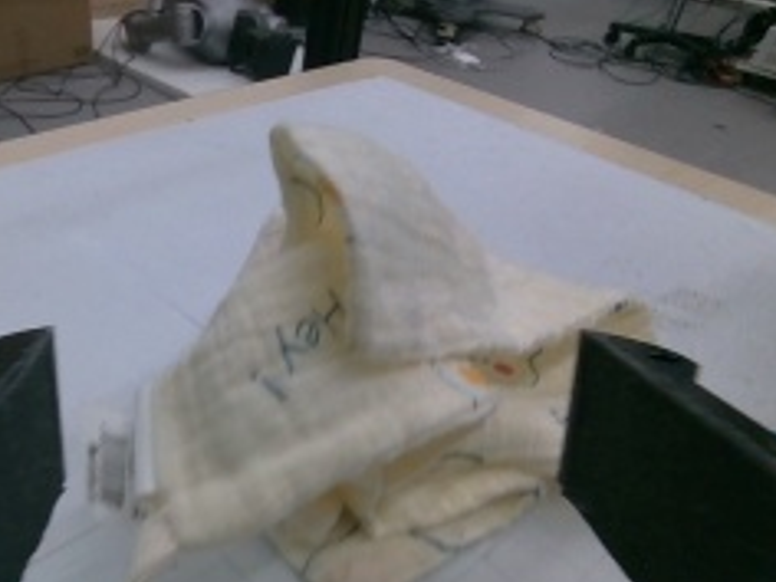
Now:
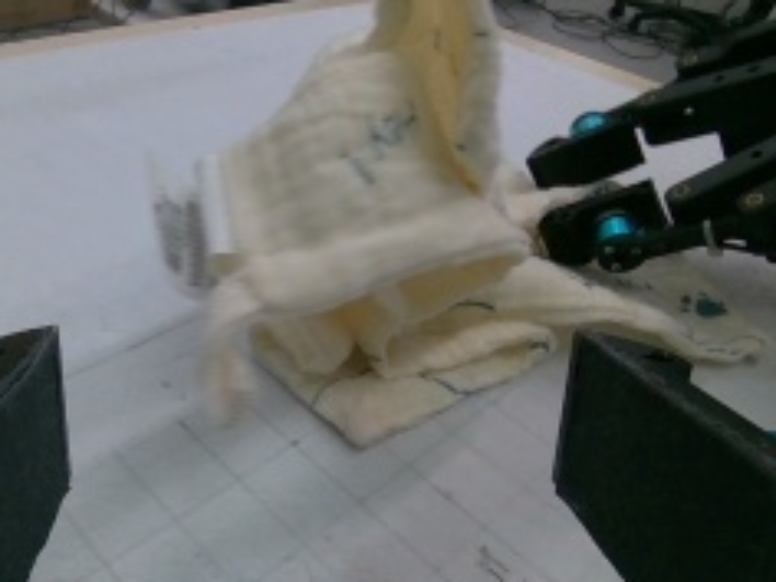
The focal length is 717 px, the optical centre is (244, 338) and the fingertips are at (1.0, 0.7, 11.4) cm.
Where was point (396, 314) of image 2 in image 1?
[371, 485]
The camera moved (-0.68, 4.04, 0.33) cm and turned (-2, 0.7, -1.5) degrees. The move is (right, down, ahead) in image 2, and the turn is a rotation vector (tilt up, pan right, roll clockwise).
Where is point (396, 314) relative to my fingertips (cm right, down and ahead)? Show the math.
Match in image 1: (371, 485)
Lens distortion: small
With the camera's turn undone = (371, 485) rotated by (2, -0.7, 1.5) degrees = (358, 462)
Parallax in y = 462 - 314 = 148 px
Pixels from centre = 462 - 338 = 124 px
Depth = (focal length * move down - pixels from centre * move ahead) / parallax = (717 * 4.04 - 124 * 0.33) / 148 = (2896.68 - 40.92) / 148 = 2855.76 / 148 = 19.3 cm
Right of the camera = (x - centre x) * depth / focal length = (396 - 244) * 19.3 / 717 = 4.1 cm
Down from the camera = (y - centre y) * depth / focal length = (314 - 338) * 19.3 / 717 = -0.6 cm
From the fingertips = (right, down, depth) - fingertips = (4.1, -0.6, 19.3) - (1.0, 0.7, 11.4) = (3.1, -1.3, 7.9) cm
Between the fingers? no
